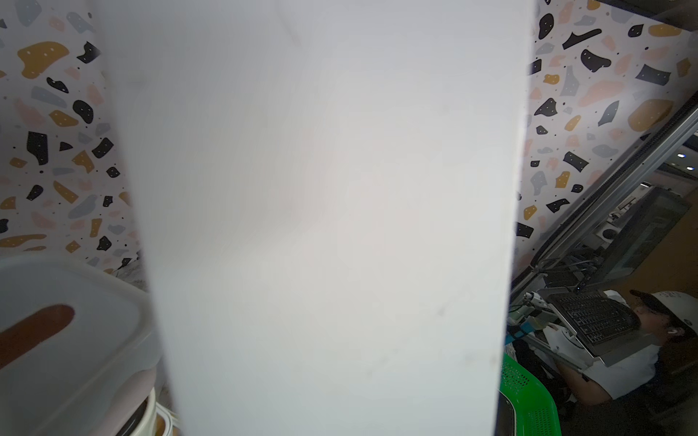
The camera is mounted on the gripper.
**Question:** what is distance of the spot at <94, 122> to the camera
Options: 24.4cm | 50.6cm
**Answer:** 50.6cm

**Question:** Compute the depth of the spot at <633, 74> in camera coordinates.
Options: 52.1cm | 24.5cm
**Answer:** 52.1cm

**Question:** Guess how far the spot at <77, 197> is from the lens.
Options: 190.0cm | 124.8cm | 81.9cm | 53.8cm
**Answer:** 53.8cm

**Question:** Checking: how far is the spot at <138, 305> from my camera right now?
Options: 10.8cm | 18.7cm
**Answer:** 18.7cm

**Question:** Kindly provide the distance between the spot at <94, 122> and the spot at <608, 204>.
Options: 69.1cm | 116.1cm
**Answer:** 116.1cm

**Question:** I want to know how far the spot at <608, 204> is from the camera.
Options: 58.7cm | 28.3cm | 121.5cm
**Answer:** 58.7cm

